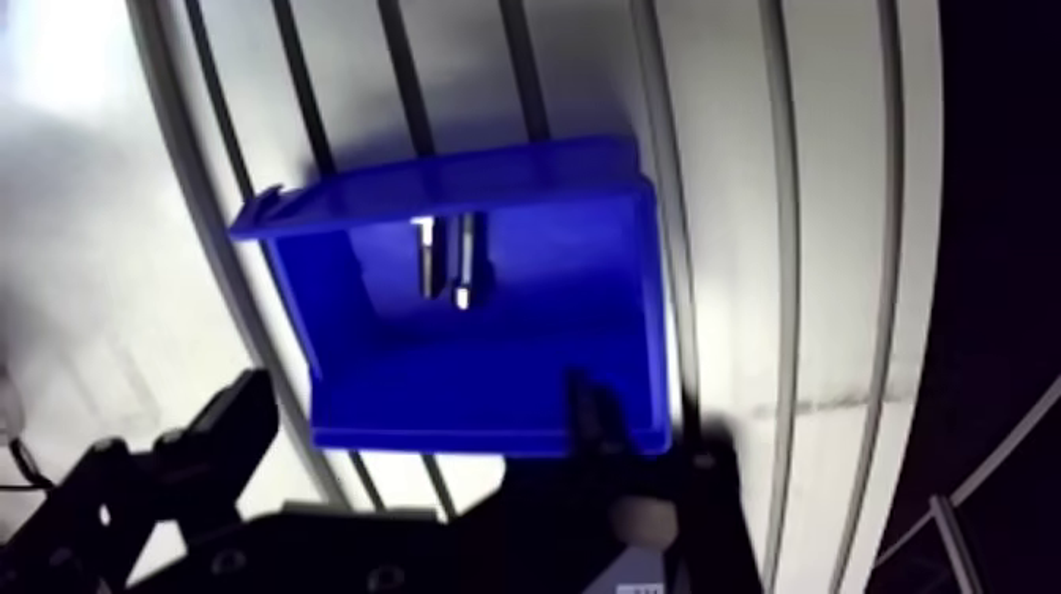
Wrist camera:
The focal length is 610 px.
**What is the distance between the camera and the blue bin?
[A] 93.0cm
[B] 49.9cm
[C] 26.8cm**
[C] 26.8cm

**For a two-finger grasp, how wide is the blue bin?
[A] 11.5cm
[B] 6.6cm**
[A] 11.5cm

